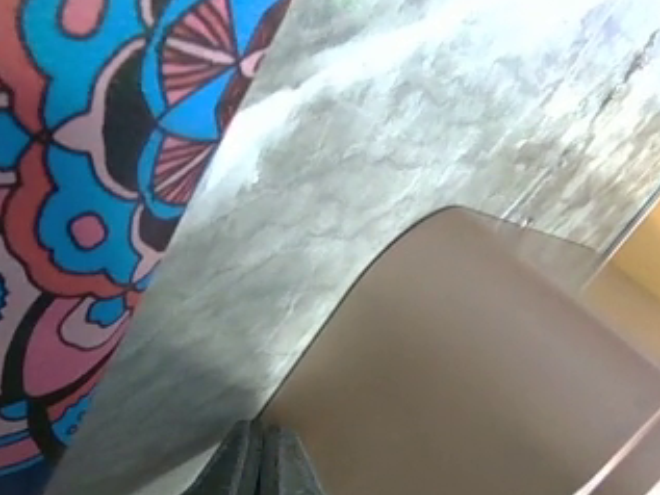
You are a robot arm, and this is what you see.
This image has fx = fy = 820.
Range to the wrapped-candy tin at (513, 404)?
133 mm
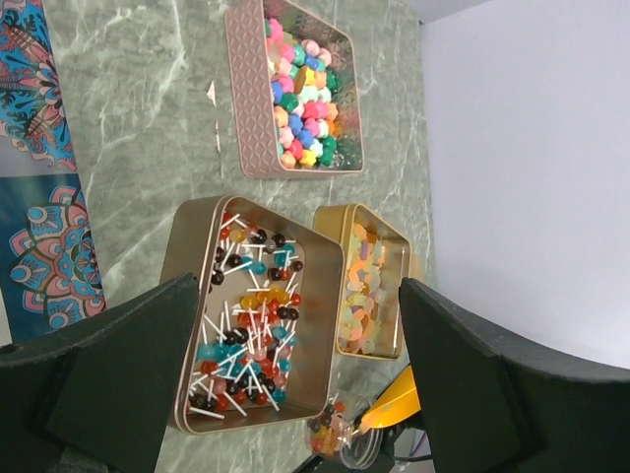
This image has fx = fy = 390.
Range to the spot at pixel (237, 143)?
389 mm
